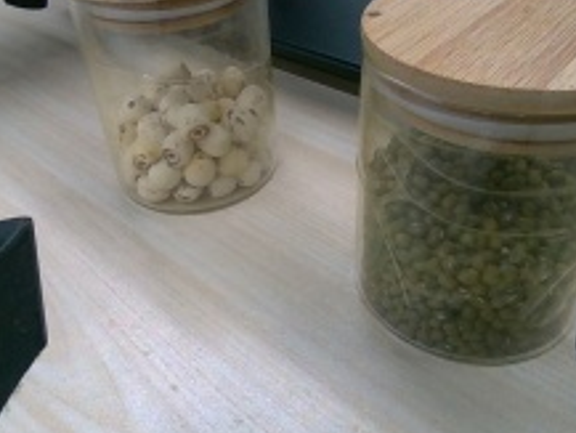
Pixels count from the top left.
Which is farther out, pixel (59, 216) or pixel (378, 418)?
pixel (59, 216)
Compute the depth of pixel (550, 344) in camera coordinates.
16.0 centimetres
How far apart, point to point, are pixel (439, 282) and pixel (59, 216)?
14.2 centimetres
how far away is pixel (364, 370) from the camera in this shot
16.0 centimetres
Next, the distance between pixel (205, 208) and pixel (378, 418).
9.8 centimetres
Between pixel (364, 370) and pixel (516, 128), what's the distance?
7.9 centimetres
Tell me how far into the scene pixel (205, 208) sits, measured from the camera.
21.2 centimetres
